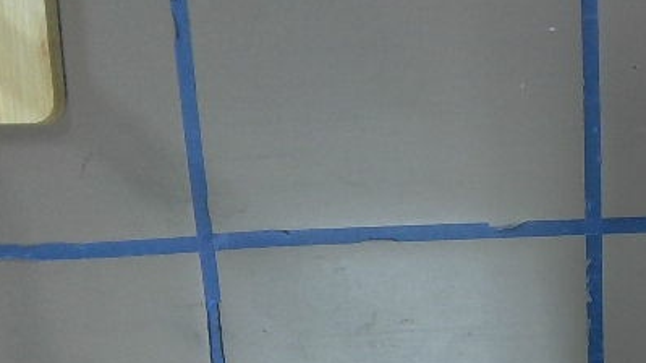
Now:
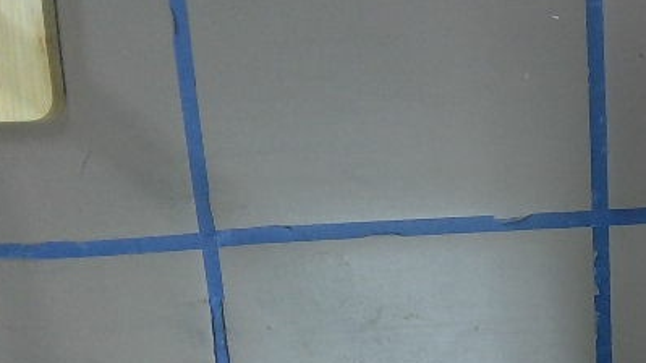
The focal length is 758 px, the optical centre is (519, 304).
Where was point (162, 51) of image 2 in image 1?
[164, 56]
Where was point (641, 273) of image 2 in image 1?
[634, 281]
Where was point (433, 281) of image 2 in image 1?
[428, 286]
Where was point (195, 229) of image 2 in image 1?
[192, 232]
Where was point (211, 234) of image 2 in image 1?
[209, 237]
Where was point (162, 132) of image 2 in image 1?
[162, 136]
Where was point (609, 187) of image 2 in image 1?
[603, 196]
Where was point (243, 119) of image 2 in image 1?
[243, 124]
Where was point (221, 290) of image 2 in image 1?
[217, 293]
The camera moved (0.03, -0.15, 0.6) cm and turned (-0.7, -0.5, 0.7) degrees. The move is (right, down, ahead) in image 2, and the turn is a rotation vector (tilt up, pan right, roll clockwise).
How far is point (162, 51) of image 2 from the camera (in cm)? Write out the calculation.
In image 1: (164, 56)
Lens distortion: small
Corrected for the turn = (164, 56) rotated by (0.7, 0.5, -0.7) degrees = (168, 51)
Parallax in x = 168 − 162 = 6 px, too small to triangulate
Depth ≈ 44.1 cm
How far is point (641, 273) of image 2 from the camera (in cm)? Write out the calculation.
In image 1: (634, 281)
Lens distortion: small
Corrected for the turn = (634, 281) rotated by (0.7, 0.5, -0.7) degrees = (640, 270)
Parallax in y = 270 − 273 = -3 px, too small to triangulate
Depth ≈ 45.6 cm
